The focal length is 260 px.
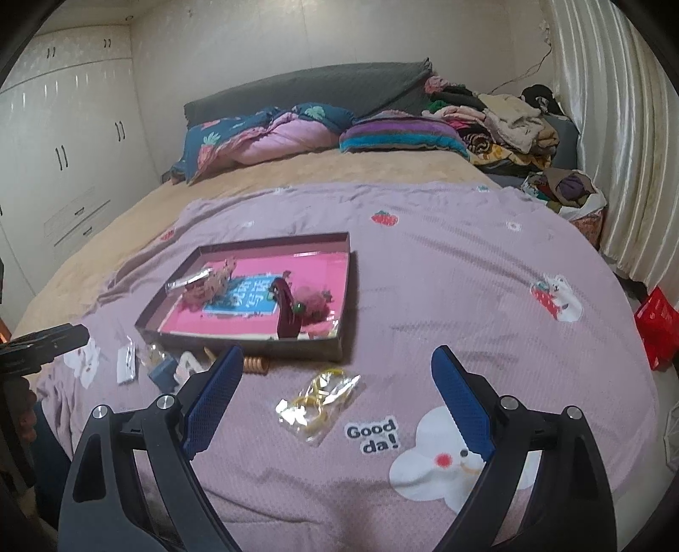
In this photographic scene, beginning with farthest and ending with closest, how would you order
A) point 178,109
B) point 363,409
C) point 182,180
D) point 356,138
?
1. point 178,109
2. point 182,180
3. point 356,138
4. point 363,409

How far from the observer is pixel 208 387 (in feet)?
0.257

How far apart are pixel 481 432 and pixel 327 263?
37.2 cm

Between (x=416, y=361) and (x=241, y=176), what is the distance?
1157 millimetres

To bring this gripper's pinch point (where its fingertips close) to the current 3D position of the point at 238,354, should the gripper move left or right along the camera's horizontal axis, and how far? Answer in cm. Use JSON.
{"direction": "left", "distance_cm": 4.5}

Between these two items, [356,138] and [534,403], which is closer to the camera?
[534,403]

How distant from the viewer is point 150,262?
481 mm

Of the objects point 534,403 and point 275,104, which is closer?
point 534,403

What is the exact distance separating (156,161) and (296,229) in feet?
9.362

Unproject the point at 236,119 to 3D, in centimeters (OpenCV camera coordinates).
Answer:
(-61.7, -97.5, 128.7)

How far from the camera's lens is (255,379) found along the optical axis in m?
0.264

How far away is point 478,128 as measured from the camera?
4.111ft

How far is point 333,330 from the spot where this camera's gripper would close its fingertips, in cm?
17.9

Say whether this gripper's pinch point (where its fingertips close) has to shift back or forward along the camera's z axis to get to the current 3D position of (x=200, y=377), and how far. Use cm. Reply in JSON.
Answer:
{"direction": "back", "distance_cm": 4.6}

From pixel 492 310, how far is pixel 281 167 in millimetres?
1068

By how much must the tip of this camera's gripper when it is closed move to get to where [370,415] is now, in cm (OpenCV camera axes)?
(3.0, 9.0, 8.8)

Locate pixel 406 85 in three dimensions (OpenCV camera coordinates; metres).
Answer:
(0.539, -1.501, 1.561)

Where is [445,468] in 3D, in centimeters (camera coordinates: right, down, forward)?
(9.2, 16.0, 16.3)

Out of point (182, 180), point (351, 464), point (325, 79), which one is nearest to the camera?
point (351, 464)

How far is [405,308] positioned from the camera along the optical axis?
0.318m

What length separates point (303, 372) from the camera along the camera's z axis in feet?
0.875

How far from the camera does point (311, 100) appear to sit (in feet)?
5.614

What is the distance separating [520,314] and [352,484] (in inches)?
11.01

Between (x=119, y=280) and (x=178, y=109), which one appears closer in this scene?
(x=119, y=280)

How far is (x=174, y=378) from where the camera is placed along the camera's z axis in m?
0.260

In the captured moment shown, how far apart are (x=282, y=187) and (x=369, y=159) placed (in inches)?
17.58

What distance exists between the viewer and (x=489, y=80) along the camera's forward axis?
141.0 cm
